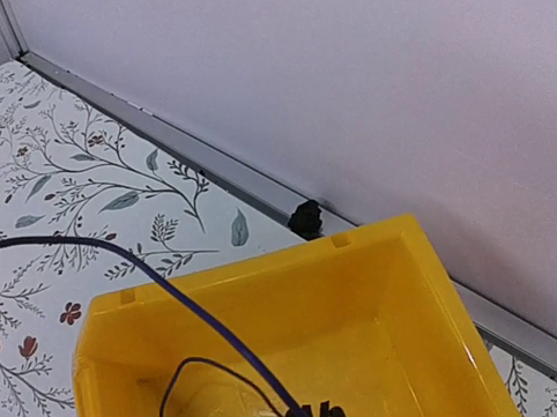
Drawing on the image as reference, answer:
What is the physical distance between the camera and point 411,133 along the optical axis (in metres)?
0.192

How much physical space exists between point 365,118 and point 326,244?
8.7 cm

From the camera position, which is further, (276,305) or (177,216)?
(177,216)

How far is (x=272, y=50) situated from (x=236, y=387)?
18.9 cm

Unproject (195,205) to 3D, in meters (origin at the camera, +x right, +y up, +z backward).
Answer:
(-0.059, 0.003, -0.279)

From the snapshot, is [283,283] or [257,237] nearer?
[283,283]

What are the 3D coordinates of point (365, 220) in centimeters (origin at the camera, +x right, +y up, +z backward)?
(6.0, -0.8, -26.6)

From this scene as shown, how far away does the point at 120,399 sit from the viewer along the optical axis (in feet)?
0.557

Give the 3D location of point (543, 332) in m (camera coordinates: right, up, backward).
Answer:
(0.173, -0.081, -0.208)

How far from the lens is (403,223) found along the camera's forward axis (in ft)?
0.518

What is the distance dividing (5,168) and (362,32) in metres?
0.357

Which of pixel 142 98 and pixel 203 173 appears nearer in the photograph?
pixel 203 173

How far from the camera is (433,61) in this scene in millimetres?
156

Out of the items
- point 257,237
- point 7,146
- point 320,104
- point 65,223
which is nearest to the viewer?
point 320,104

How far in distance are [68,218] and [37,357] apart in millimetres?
113

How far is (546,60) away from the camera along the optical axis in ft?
0.392

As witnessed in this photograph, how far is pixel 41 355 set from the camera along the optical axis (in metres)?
0.212

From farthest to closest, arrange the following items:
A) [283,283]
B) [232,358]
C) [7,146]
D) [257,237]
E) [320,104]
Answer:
[7,146] > [257,237] > [320,104] > [232,358] > [283,283]

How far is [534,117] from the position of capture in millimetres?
138

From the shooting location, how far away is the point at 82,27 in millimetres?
360

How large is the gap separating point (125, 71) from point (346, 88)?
0.258 m

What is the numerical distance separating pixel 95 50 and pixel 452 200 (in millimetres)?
382

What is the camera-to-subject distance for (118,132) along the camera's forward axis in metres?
0.345
